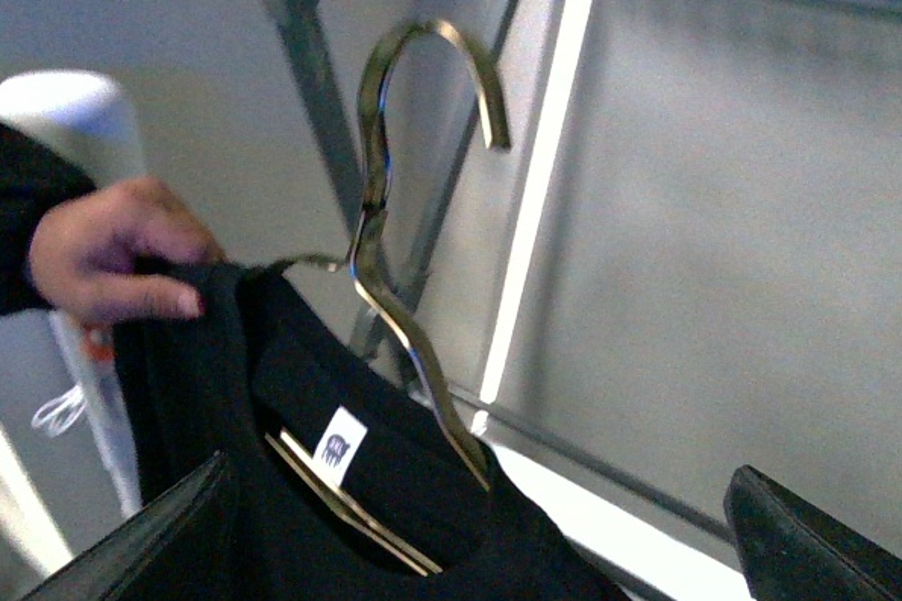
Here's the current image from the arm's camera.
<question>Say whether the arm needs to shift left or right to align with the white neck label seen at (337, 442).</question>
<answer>left</answer>
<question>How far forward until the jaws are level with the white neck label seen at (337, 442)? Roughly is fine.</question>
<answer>about 14 cm</answer>
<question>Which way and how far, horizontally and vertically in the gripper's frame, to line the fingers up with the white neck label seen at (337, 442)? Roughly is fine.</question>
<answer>5 cm left, 10 cm down</answer>
